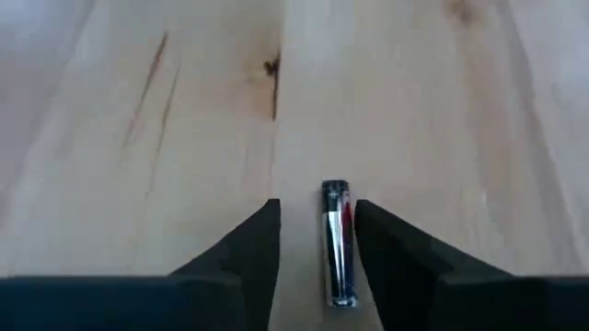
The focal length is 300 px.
Can you tell me the distance from the gripper's fingers to the battery at (x=338, y=241)? Give it in inches.
0.7 inches
